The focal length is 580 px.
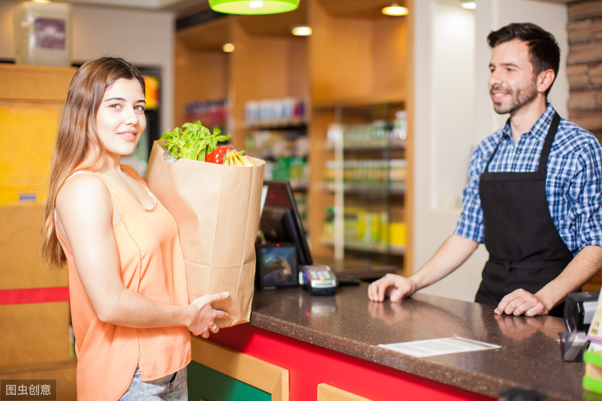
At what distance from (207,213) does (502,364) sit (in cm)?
91

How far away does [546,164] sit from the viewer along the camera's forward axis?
227 cm

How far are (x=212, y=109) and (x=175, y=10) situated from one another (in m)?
1.34

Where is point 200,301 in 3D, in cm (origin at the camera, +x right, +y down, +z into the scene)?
(-30, 31, 176)

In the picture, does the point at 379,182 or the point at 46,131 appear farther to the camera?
the point at 379,182

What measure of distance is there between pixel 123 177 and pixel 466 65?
11.9 ft

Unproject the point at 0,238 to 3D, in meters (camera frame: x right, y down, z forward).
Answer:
(-1.59, 0.20, 3.08)

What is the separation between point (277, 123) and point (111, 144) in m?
4.93

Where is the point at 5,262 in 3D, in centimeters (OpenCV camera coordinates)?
(-156, 33, 307)

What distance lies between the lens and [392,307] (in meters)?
2.15

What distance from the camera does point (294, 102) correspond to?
20.9 feet

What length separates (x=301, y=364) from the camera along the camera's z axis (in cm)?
191

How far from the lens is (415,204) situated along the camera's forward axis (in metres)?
4.71

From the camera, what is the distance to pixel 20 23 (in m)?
3.39

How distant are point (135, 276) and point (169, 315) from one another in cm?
15

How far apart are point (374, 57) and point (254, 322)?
4768mm

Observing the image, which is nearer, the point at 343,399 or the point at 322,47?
the point at 343,399

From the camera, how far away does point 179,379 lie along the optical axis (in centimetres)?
178

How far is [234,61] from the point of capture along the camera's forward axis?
6.86m

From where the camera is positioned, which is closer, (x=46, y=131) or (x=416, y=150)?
(x=46, y=131)

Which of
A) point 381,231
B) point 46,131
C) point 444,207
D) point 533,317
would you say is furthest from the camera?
point 381,231

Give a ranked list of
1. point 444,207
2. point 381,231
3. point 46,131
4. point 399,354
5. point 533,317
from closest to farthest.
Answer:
1. point 399,354
2. point 533,317
3. point 46,131
4. point 444,207
5. point 381,231

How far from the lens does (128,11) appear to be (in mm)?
7281
